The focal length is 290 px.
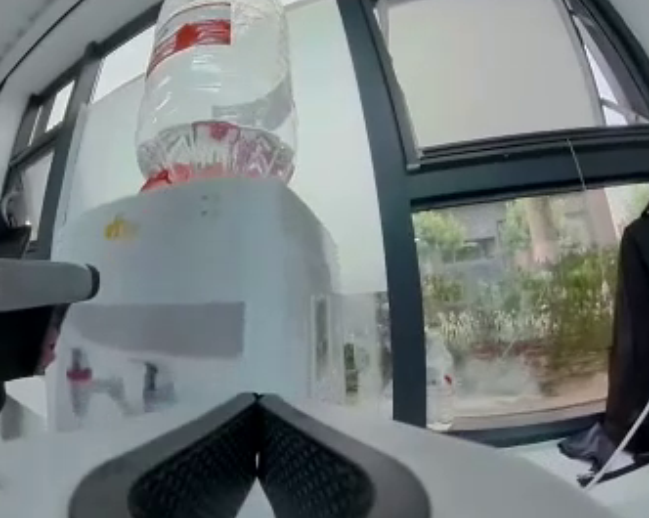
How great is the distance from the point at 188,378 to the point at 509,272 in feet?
2.635

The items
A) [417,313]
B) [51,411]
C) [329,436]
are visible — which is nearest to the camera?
[329,436]

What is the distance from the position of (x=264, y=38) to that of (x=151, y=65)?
0.166m

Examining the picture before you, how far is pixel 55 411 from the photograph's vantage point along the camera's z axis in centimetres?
22.1

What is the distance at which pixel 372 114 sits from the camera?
786mm

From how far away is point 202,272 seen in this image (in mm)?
200

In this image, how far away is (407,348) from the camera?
680mm

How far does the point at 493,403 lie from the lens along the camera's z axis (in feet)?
2.252

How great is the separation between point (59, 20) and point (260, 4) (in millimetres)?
2158

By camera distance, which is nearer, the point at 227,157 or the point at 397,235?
the point at 227,157

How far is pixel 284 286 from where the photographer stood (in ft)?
0.674

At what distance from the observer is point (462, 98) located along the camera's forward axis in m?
0.799

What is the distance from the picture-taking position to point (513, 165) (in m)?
0.693

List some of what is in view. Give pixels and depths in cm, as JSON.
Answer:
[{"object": "dispenser", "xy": [210, 255], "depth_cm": 20.1}]

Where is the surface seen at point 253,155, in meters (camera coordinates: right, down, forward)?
(-0.081, -0.123, 0.329)

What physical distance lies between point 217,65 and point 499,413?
929 millimetres

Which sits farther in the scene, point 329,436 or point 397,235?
point 397,235

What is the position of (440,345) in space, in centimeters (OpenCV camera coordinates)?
(28.1, 20.4, 69.7)
